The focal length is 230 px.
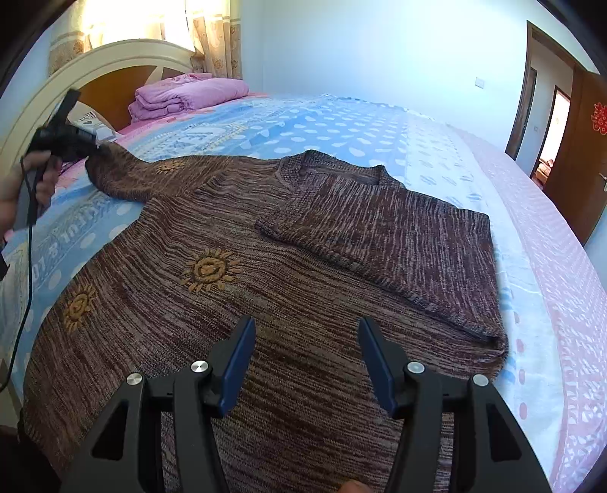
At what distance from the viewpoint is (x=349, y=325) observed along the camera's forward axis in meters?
0.15

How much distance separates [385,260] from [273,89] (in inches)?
94.01

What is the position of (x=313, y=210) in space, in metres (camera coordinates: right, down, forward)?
(0.008, -0.051, 0.232)

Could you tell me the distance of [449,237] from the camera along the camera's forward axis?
0.684 ft

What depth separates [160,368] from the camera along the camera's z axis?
0.12 m

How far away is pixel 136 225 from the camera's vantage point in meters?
0.22

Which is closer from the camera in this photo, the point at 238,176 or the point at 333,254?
the point at 333,254

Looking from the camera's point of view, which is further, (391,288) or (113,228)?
(113,228)

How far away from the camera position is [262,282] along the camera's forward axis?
16.9cm

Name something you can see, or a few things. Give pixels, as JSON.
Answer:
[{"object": "thin black cable", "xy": [29, 249]}]

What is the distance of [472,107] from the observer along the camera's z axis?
128.1 cm

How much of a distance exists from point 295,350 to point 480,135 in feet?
7.64

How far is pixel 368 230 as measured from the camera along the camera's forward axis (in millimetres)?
212

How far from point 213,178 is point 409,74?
205.5 cm

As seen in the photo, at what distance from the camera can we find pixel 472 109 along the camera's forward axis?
1295 mm

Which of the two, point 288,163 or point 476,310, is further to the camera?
point 288,163

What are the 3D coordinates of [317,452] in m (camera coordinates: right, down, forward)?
(0.006, 0.102, 0.094)

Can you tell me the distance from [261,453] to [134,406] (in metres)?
0.08
